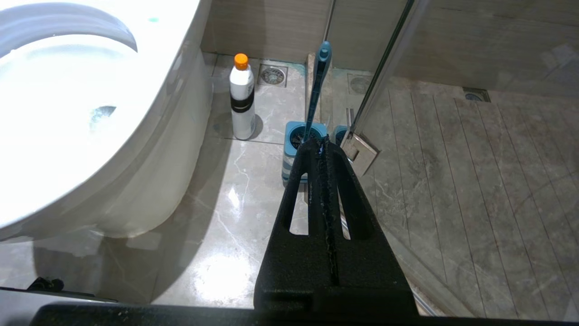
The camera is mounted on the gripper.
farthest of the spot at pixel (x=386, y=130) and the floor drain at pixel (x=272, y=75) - The floor drain at pixel (x=272, y=75).
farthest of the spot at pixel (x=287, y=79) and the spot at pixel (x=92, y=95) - The spot at pixel (x=287, y=79).
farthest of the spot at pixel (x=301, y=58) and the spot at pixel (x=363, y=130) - The spot at pixel (x=301, y=58).
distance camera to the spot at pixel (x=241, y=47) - 998 mm.
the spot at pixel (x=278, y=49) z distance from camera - 998 mm.
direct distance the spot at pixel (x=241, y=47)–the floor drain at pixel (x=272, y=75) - 142 mm.
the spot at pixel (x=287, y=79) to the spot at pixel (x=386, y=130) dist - 608 mm.
